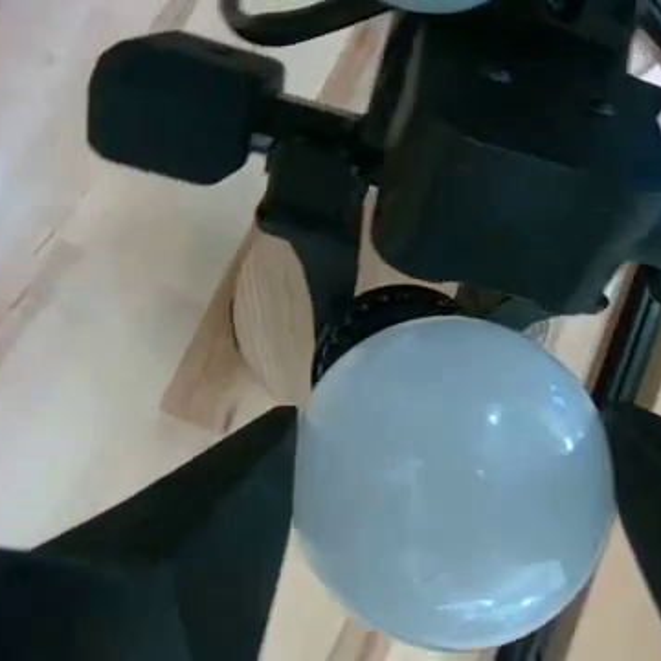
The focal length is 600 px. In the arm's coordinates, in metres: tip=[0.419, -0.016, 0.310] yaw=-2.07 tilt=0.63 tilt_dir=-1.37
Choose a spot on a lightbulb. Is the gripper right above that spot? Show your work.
Lightbulb: at (454, 481)
Spot straight below the gripper: (467, 432)
Offset right in the picture ≈ -0.010 m
Offset up in the picture ≈ -0.005 m
Picture right, in the arm's axes = (cos(yaw), sin(yaw)) = (cos(-2.07), sin(-2.07)) = (-0.479, -0.878)
Picture up, in the arm's axes = (-sin(yaw), cos(yaw)) = (0.878, -0.479)
Move = offset right × picture right + offset up × picture up = -0.010 × (-0.479, -0.878) + (-0.005) × (0.878, -0.479) = (0.000, 0.011) m
Target = tip + move = (0.419, -0.016) + (0.000, 0.011) = (0.419, -0.005) m
Length of the move = √(0.000² + 0.011²) = 0.011 m
Lined up (within 0.02 m)? 0.011 < 0.02, so yes
